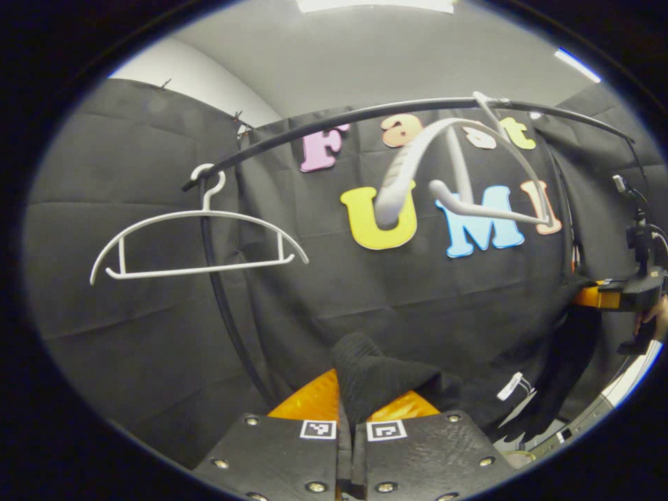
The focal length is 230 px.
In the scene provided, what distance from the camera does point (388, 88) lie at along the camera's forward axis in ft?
6.493

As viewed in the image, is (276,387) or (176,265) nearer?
(176,265)

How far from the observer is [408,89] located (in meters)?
1.947

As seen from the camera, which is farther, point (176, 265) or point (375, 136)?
point (375, 136)

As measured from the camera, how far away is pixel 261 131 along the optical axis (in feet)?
3.651

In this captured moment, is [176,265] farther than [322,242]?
No

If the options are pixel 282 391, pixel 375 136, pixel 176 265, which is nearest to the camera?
pixel 176 265

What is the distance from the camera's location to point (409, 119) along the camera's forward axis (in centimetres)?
94.8

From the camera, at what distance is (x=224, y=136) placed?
1001 mm

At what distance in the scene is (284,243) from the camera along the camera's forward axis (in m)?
0.980

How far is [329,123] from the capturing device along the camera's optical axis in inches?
9.64

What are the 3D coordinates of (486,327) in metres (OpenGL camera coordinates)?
(0.653, -0.380, -0.746)

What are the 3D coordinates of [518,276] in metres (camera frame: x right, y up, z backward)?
(0.819, -0.130, -0.738)

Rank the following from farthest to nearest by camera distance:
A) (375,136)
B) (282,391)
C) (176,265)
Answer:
(375,136) > (282,391) > (176,265)

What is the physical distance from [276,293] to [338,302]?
275 mm

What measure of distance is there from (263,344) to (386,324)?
22.13 inches

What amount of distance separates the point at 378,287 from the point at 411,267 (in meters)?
0.165

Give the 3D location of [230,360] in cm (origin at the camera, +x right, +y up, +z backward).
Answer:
(-41.3, -47.8, -70.3)

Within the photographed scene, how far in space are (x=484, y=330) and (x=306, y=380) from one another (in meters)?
0.828

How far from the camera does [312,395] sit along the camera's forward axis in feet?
0.301

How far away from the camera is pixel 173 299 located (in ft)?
1.933

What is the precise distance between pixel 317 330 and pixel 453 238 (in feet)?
2.380
